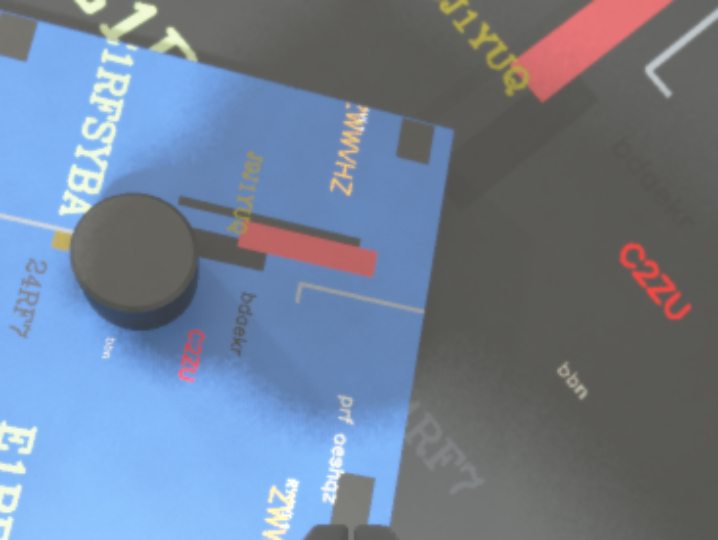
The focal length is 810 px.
[request] How far off is the cylinder near <135, 261> from point <605, 141> (mm)? A rough figure will do.
[reply] 175 mm
[request] Of the cylinder near <135, 261> and point <364, 212>, which sits deeper in the scene?
[reply] point <364, 212>
[request] Give me the depth of point <259, 405>. In mm, please. A rough figure will do.
[reply] 224 mm
[request] Could you work out the distance between point <163, 372> and point <507, 134> (mm)? A rough figure will do.
[reply] 146 mm
[request] So how far away from us is point <45, 482> in this picture (mm)? A rough figure will do.
[reply] 208 mm
[request] What's the distance to point <605, 141> from the camera position (mm)? A rough figure will do.
[reply] 295 mm
[request] Tell me the distance from the viewpoint to point <163, 372>. In mm, please. A rough figure will do.
[reply] 222 mm
